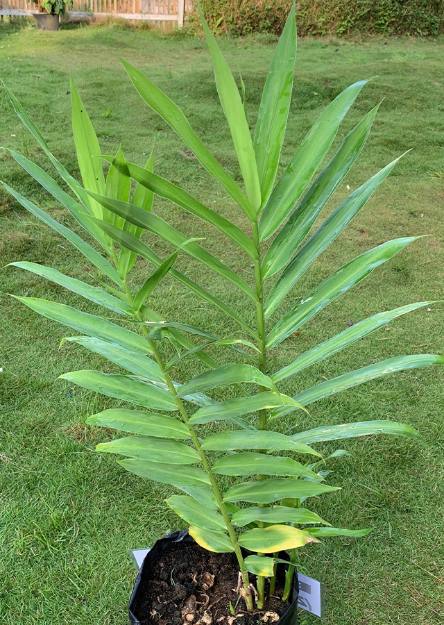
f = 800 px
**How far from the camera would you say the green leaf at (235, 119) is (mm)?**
983 mm

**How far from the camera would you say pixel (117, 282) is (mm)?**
1108 mm

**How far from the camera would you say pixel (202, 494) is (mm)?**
1327 mm

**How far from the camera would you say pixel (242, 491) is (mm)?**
1245 mm

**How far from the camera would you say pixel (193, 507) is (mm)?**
1319 mm

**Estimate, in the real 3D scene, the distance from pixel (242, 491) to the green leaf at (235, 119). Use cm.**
57.7 cm

